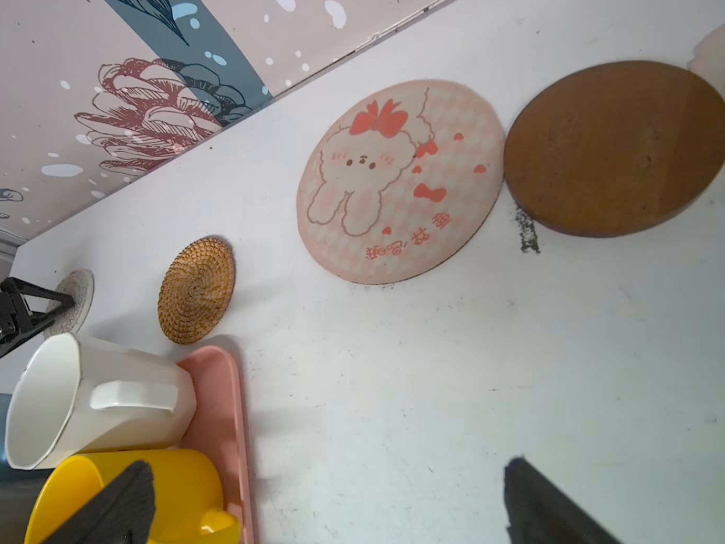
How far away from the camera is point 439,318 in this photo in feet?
0.806

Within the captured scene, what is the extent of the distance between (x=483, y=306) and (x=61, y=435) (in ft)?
0.895

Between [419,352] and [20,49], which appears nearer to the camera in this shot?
[419,352]

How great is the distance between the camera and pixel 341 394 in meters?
0.256

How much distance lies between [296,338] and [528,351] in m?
0.167

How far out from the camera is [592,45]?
266 millimetres

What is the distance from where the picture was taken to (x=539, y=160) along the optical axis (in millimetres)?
243

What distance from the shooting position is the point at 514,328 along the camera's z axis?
0.226m

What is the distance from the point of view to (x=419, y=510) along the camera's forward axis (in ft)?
0.699

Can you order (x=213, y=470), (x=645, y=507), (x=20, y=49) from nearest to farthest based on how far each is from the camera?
1. (x=645, y=507)
2. (x=213, y=470)
3. (x=20, y=49)

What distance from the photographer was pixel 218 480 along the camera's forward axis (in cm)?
25.9

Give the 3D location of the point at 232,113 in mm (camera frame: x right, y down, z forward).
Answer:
(-174, -197, 458)

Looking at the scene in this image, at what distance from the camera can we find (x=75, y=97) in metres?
0.419

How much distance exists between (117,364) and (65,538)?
205 millimetres

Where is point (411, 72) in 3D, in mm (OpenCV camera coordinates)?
(43, -169, 328)

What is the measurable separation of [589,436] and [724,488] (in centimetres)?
4.9

